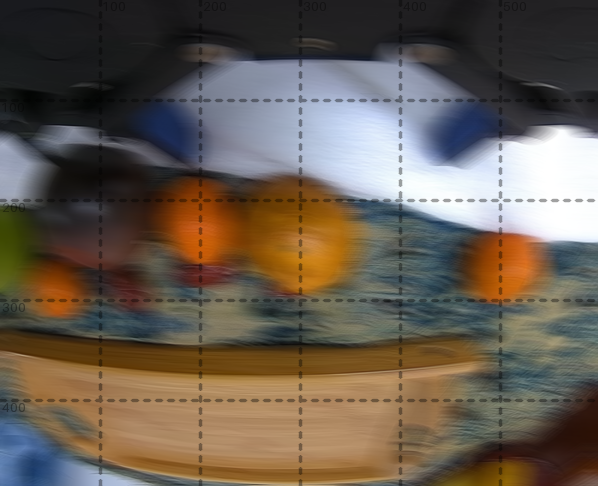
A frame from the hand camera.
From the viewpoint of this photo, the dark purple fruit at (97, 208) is 13.1 centimeters away.
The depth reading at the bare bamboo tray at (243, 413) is 27.3 centimeters.
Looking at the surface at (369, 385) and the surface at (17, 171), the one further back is the surface at (369, 385).
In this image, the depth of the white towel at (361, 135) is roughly 13.4 centimeters.
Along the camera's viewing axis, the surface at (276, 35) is 5.7 centimeters out.
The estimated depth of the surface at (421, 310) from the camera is 20.9 centimeters.
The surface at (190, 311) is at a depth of 21.1 centimeters.
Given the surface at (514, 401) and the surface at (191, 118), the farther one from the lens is the surface at (514, 401).
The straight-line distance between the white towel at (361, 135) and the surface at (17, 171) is 17.0 centimeters.
